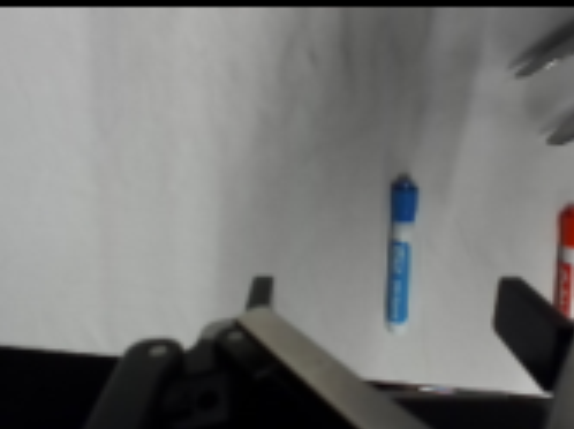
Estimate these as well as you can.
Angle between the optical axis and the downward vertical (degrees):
19°
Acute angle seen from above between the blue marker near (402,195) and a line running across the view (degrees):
87°
